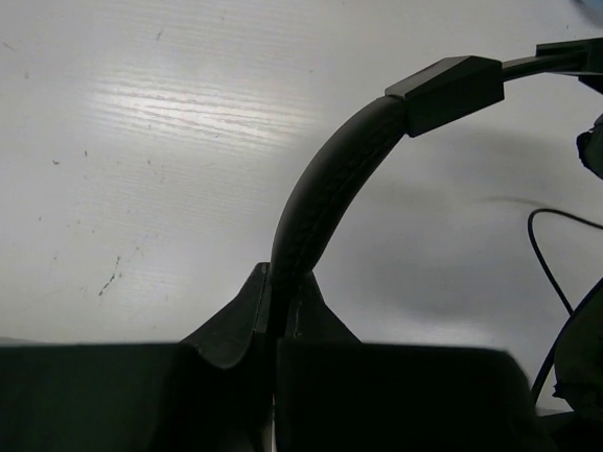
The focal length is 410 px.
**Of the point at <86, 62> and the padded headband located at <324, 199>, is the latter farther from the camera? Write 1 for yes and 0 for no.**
0

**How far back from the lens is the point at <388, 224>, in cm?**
34.4

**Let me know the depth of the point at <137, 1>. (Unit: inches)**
12.1

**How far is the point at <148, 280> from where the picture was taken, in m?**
0.351

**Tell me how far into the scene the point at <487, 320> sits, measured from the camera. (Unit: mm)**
361

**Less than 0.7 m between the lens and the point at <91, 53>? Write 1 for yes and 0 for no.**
1

